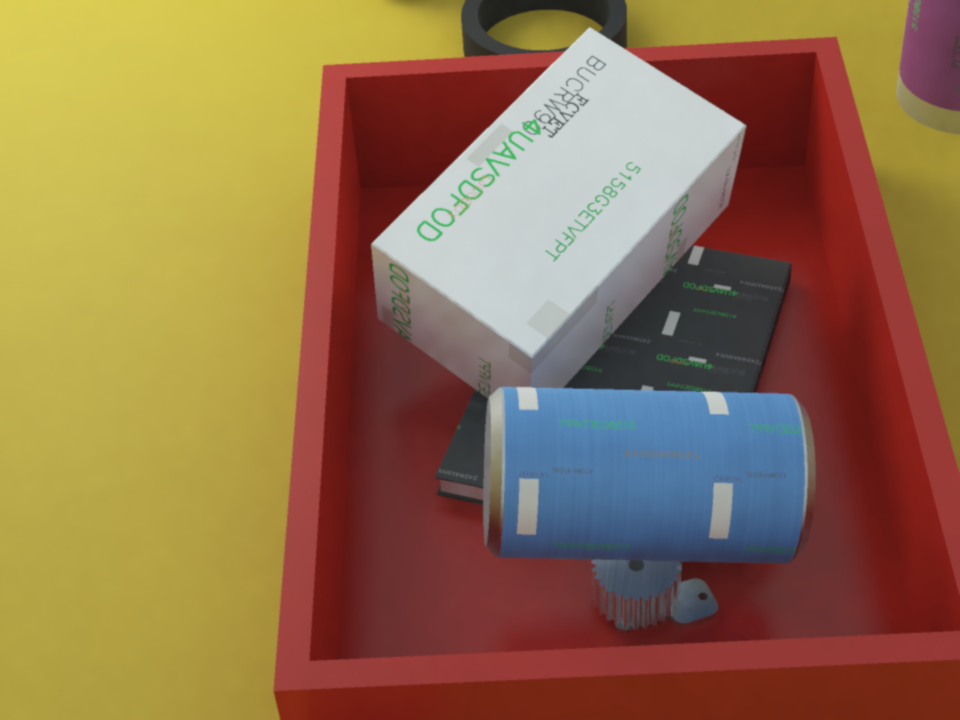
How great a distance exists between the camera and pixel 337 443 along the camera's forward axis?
2.502 ft

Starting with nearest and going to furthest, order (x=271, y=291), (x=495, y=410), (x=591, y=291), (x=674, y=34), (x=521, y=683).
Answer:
(x=521, y=683) → (x=495, y=410) → (x=591, y=291) → (x=271, y=291) → (x=674, y=34)

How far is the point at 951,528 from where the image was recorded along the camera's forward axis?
0.661m

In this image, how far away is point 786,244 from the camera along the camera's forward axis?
88.7cm

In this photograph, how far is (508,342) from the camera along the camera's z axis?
73.9 centimetres

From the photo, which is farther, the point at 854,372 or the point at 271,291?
the point at 271,291

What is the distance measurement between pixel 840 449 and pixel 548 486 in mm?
191

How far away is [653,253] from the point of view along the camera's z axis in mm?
792

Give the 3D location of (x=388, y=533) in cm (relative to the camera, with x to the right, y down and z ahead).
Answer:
(-4.0, 7.5, 76.7)

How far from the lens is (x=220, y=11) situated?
1.070m

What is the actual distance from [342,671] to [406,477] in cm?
17.1

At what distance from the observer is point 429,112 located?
90.2 cm

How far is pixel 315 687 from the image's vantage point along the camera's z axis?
2.051 ft

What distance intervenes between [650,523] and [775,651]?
68mm

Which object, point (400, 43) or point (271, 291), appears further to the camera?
point (400, 43)

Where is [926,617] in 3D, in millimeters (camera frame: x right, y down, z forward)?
(176, 101, 695)

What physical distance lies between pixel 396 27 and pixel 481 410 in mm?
336
